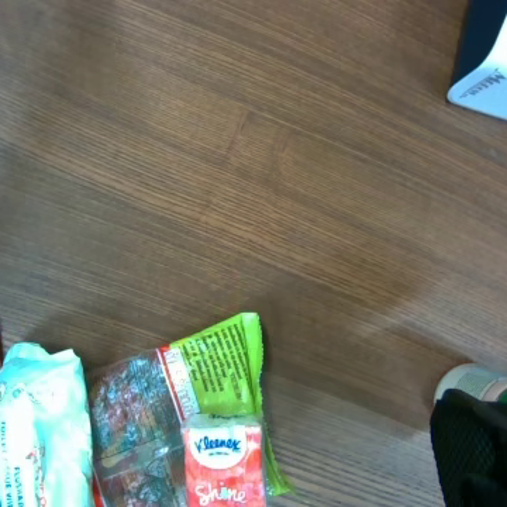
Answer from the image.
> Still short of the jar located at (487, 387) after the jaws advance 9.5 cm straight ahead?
yes
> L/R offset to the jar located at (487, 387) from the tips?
21.2 cm right
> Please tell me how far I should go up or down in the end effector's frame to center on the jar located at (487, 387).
16.9 cm down
